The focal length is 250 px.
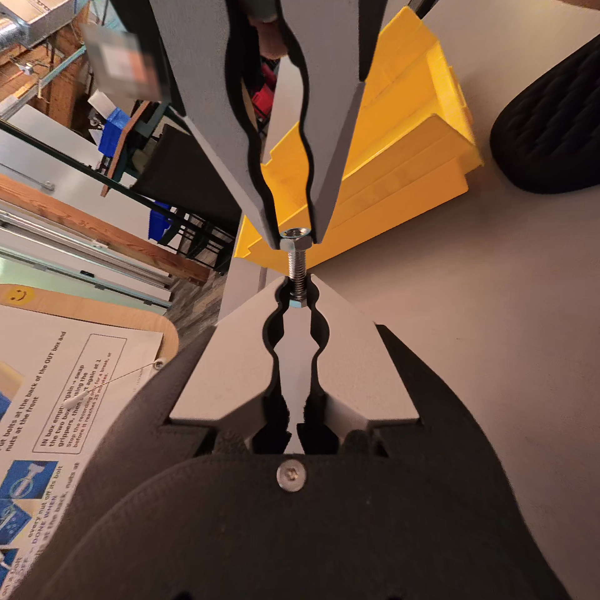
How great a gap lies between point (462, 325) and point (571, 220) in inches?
4.11

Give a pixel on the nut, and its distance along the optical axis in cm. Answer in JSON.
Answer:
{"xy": [294, 238], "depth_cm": 12.2}

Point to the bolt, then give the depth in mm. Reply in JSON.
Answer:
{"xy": [297, 276], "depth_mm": 136}

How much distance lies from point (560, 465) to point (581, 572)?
4.7 centimetres

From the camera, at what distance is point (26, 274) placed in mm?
3211

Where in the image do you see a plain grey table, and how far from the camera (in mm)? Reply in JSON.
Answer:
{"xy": [471, 324], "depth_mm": 205}

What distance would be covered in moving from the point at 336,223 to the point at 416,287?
0.12m

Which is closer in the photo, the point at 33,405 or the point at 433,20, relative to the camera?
the point at 33,405

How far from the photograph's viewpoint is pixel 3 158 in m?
3.67

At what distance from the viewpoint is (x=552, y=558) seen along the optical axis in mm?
135

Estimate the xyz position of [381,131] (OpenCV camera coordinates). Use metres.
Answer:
(0.122, -0.253, 0.378)

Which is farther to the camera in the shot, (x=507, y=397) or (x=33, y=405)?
(x=33, y=405)

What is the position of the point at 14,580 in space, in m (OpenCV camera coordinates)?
(-0.238, 0.234, 0.210)

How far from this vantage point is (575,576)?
12.8cm

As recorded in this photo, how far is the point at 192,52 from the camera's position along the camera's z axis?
87 millimetres

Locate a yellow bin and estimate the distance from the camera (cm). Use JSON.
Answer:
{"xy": [406, 182], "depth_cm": 23.9}

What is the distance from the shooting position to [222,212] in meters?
0.89

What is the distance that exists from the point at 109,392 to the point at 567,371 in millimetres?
412

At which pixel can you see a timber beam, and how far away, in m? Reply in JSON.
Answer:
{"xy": [97, 227], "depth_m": 2.434}

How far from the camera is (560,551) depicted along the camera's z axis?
0.13m

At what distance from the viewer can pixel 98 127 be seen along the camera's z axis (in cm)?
176.8

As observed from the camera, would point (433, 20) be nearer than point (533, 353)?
No
